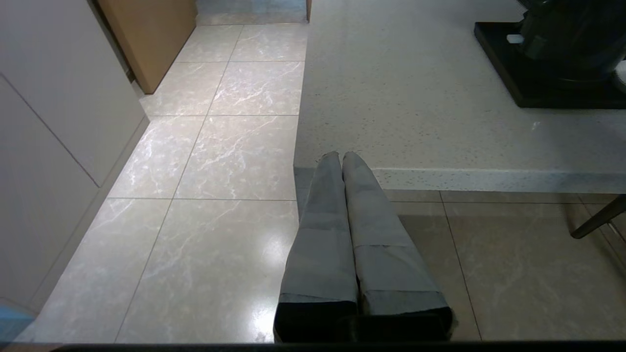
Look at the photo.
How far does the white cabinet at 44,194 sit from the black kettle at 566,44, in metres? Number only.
1.478

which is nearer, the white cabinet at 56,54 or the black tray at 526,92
black tray

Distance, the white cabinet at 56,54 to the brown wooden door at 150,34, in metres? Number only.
0.845

